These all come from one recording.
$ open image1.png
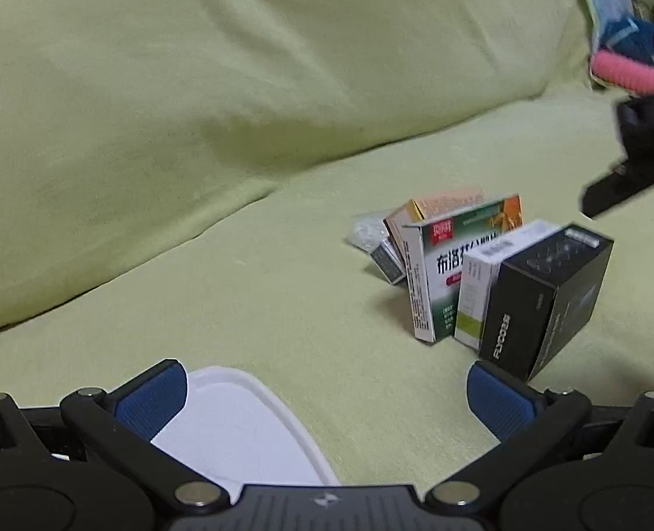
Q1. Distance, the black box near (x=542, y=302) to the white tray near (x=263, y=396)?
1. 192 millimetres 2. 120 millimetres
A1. 1

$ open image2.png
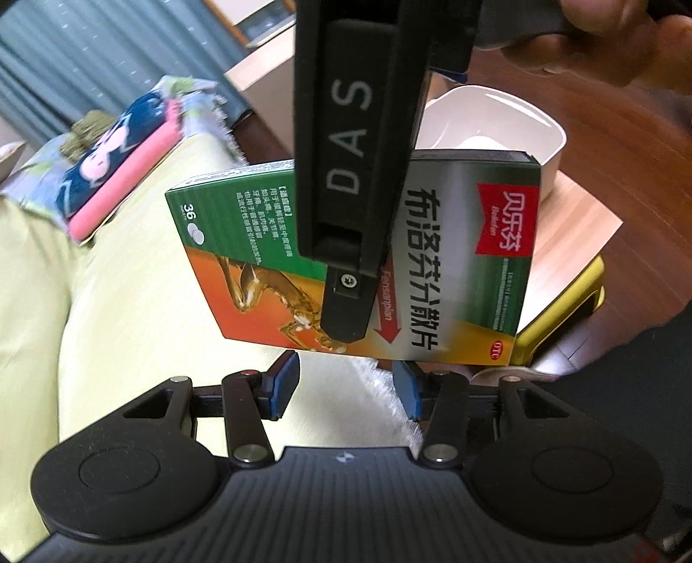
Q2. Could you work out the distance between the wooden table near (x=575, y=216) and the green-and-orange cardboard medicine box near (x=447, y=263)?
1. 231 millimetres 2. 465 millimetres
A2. 2

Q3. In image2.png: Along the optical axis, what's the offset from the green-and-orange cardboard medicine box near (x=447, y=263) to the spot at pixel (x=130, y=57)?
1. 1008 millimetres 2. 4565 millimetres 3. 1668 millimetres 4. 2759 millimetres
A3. 1

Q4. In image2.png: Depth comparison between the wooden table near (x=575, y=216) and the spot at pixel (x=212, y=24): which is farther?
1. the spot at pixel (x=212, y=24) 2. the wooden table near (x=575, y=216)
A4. 1

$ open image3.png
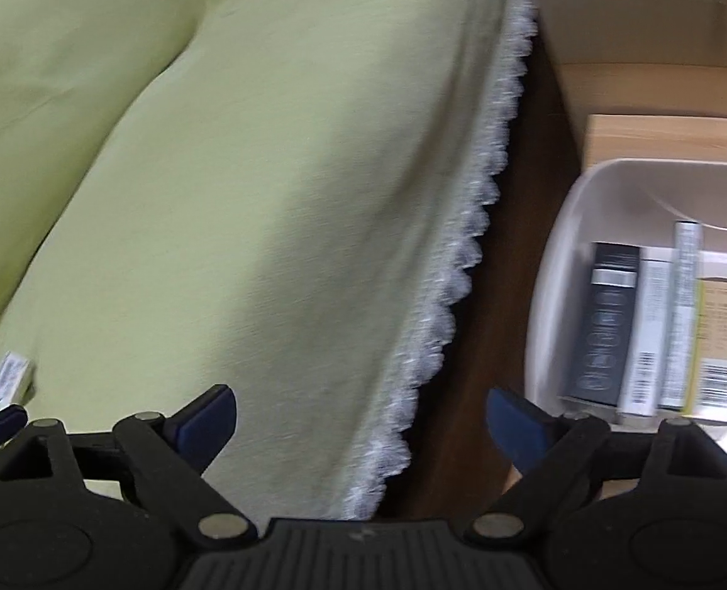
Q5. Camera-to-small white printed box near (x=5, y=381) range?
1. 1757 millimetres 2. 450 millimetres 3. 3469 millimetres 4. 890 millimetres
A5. 2

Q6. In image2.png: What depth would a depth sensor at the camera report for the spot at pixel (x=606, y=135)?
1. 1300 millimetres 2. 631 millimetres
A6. 2

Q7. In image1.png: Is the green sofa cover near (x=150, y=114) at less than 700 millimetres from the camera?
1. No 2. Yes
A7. 2

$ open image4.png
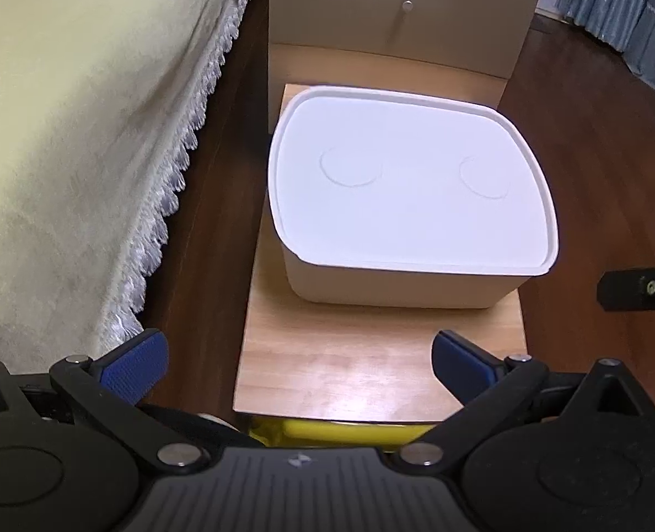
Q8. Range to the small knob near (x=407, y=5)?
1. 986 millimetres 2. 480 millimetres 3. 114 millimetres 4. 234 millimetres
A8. 2

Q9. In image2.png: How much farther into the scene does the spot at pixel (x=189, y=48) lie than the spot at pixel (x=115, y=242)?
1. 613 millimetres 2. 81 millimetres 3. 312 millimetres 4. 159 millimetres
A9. 1

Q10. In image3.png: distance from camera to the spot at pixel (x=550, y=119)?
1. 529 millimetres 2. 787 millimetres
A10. 2

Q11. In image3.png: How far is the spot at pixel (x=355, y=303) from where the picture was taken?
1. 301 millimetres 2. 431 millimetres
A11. 2

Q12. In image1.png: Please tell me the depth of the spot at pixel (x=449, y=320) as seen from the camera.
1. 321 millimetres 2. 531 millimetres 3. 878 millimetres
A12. 1

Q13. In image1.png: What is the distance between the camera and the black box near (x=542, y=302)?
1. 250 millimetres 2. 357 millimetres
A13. 1

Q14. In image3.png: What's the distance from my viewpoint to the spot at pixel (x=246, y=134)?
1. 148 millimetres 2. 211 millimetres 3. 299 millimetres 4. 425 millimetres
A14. 4

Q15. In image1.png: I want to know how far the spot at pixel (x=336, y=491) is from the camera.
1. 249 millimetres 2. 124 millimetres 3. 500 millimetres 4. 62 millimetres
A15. 4

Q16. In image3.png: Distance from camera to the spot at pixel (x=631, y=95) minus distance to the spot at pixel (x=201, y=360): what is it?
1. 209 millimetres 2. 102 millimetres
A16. 2

